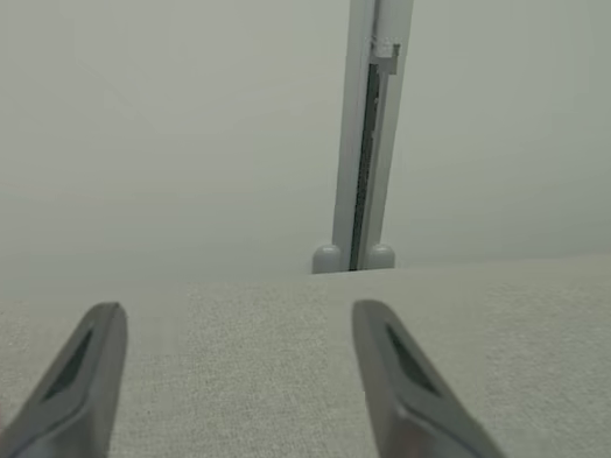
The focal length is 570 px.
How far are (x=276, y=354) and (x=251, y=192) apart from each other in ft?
1.401

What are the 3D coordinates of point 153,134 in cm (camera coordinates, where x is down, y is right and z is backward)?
(-11.5, -18.5, -69.3)

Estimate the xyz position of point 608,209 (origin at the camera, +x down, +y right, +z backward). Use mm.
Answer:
(-27, 440, -876)

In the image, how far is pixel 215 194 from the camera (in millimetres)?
743

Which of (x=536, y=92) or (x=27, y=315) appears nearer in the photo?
(x=27, y=315)

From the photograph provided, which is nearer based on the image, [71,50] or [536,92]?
[71,50]

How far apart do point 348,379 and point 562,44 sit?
60.7 cm

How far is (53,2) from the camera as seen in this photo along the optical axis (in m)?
0.612

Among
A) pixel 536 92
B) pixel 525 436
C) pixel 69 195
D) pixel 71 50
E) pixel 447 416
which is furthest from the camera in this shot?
pixel 536 92

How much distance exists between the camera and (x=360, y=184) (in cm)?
80.4

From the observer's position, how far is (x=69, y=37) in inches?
24.80

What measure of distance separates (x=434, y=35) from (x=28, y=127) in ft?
1.615

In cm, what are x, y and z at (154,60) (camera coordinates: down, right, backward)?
(-19.4, -17.4, -66.0)

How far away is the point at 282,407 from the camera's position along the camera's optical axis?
0.994 ft

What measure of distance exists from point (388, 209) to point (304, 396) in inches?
20.36

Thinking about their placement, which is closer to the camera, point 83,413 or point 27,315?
point 83,413

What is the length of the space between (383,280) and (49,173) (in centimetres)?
44.6

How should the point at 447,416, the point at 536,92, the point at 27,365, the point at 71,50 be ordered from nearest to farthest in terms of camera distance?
the point at 447,416 < the point at 27,365 < the point at 71,50 < the point at 536,92

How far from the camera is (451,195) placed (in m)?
0.812

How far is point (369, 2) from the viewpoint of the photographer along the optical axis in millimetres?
695

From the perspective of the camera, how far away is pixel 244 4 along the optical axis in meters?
0.662

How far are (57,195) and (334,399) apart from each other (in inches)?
20.46

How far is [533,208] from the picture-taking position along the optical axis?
0.849 meters
